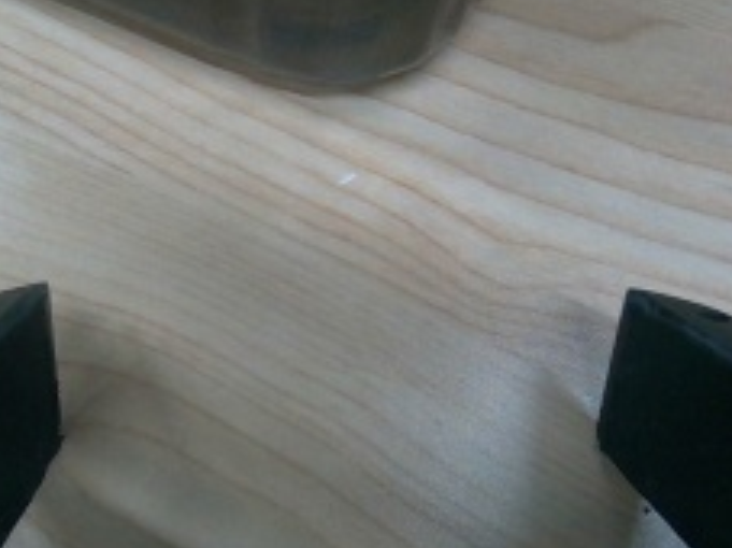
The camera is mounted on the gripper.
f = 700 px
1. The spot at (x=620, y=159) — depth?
Roughly 0.133m.
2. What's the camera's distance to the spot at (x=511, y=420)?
Roughly 0.106m.
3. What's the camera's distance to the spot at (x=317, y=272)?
Roughly 0.114m.
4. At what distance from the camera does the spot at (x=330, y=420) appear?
Roughly 0.102m.
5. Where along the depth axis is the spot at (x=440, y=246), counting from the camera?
Roughly 0.119m.
